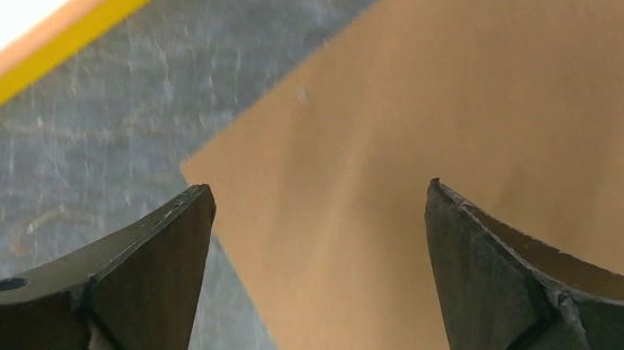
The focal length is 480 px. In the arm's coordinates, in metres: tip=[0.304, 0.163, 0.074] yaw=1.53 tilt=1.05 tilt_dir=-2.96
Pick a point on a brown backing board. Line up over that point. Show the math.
Brown backing board: pixel (566, 74)
Going straight down, the gripper lands at: (371, 195)
Error right in the picture ≈ 0.078 m
Error up in the picture ≈ 0.046 m
Picture right, in the arm's axes = (cos(yaw), sin(yaw)) = (cos(1.53), sin(1.53)) = (0.041, 0.999)
Picture up, in the arm's axes = (-sin(yaw), cos(yaw)) = (-0.999, 0.041)
Move = error right * picture right + error up * picture up = 0.078 * (0.041, 0.999) + 0.046 * (-0.999, 0.041) = (-0.043, 0.080) m
Goal = tip + move = (0.304, 0.163) + (-0.043, 0.080) = (0.261, 0.243) m
Distance to move = sqrt((-0.043)^2 + 0.080^2) = 0.091 m
Lined up before the move (within 0.02 m)? 0.091 >= 0.02, so no
